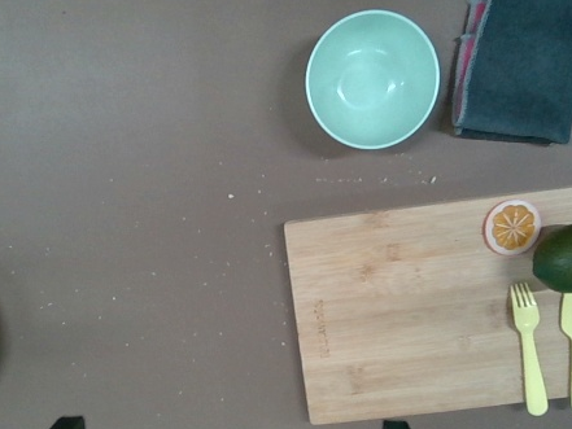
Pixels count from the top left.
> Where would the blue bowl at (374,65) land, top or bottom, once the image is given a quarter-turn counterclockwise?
Top
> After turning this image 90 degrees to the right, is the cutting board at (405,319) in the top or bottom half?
Bottom
